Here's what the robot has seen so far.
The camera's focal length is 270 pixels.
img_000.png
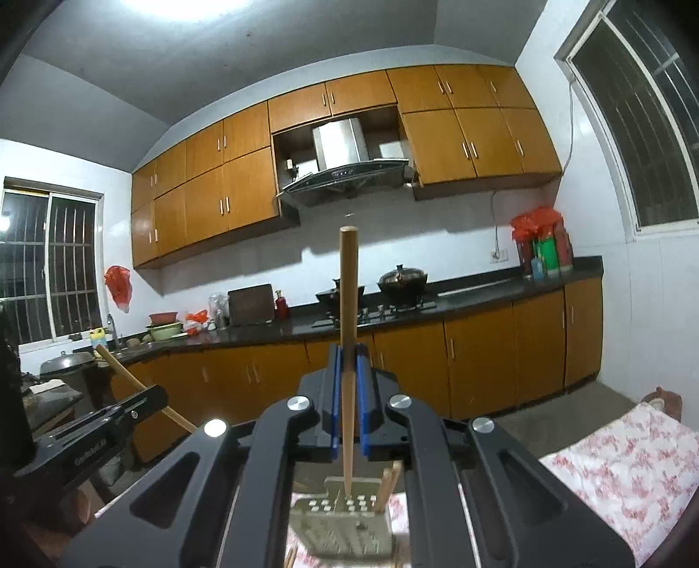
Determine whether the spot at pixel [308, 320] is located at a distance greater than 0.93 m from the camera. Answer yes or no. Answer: Yes.
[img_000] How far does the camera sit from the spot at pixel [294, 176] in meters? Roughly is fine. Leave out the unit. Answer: 2.0
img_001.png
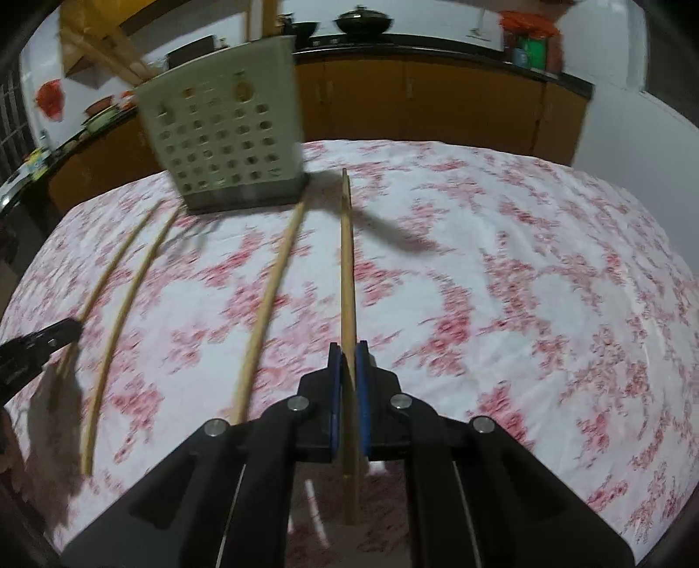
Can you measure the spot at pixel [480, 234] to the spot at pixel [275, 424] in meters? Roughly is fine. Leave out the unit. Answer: 0.2
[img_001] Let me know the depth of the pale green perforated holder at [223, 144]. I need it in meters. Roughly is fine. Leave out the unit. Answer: 0.2
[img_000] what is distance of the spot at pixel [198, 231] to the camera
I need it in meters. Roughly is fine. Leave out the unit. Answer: 1.8
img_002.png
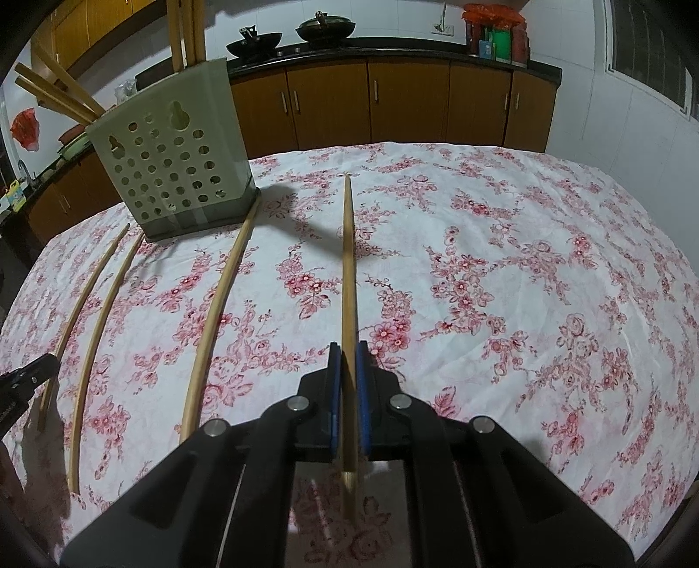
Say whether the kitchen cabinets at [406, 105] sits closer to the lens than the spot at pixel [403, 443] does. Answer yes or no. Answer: No.
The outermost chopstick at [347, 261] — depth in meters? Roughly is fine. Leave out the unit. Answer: 0.2
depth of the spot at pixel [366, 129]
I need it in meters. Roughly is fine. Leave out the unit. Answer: 1.2
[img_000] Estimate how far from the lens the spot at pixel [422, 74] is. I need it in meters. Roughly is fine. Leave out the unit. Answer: 1.5
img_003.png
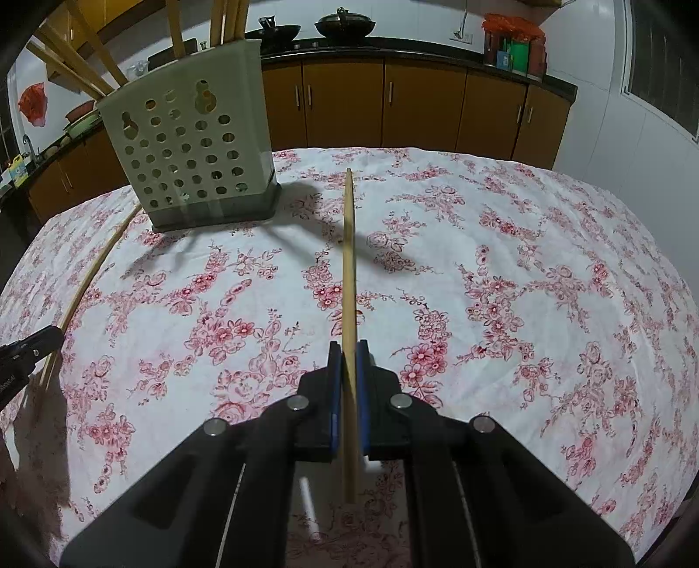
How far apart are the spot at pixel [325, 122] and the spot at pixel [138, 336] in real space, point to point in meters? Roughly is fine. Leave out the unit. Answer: 1.3
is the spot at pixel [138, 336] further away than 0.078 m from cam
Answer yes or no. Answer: Yes.
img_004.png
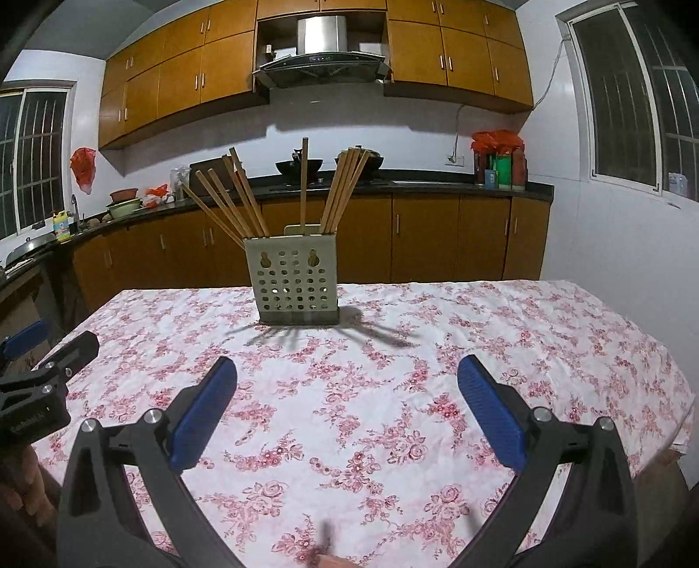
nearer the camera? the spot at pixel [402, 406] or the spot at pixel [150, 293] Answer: spot at pixel [402, 406]
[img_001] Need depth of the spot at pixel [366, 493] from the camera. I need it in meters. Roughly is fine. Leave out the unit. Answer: 0.1
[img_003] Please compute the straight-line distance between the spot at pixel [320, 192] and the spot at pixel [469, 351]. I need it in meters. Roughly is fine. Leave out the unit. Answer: 0.2
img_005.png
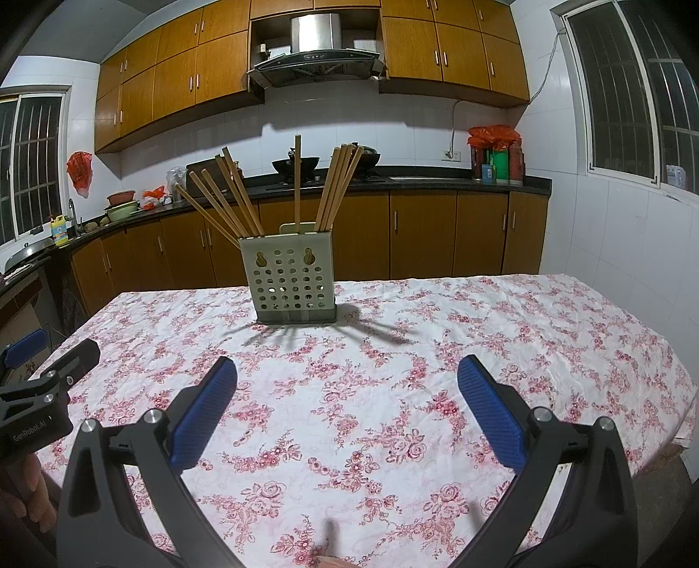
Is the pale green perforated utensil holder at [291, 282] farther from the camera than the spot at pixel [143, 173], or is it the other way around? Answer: spot at pixel [143, 173]
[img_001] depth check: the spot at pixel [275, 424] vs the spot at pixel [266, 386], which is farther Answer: spot at pixel [266, 386]
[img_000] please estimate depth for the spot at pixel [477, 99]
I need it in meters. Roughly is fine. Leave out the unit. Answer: 1.4
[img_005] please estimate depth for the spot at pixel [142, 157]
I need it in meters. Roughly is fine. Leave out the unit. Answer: 1.8
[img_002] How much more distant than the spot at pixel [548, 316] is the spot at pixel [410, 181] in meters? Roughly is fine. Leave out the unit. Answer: 0.1
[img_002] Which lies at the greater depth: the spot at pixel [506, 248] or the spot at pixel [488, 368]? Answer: spot at pixel [506, 248]
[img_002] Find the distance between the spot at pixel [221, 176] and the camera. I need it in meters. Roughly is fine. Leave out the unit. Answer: 0.2
